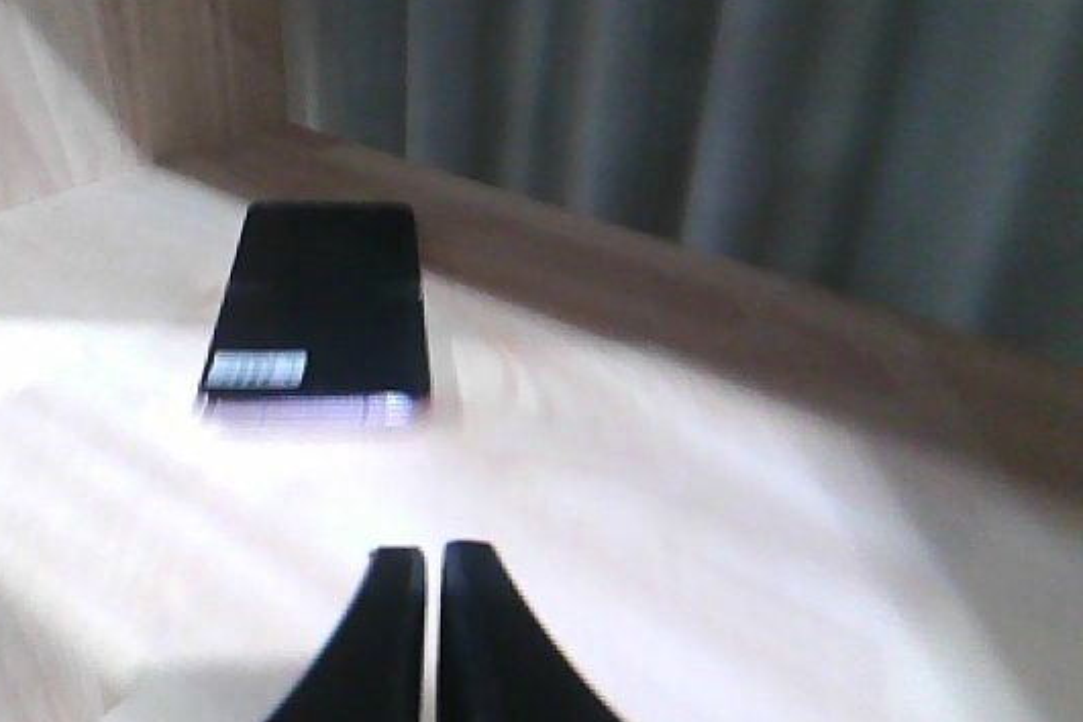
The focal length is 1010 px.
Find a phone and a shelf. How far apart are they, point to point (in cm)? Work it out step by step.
Phone: at (319, 304), depth ≈ 38.1 cm
Shelf: at (757, 586), depth ≈ 26.3 cm
Gap across the image ≈ 15.0 cm
Depth gap = 38.1 - 26.3 = 11.8 cm
Total distance = √(gap across the image² + depth gap²) = √(15.0² + 11.8²) = 19.1 cm
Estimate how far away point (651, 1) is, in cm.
49.3
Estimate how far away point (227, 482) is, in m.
0.301
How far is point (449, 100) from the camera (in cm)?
60.5
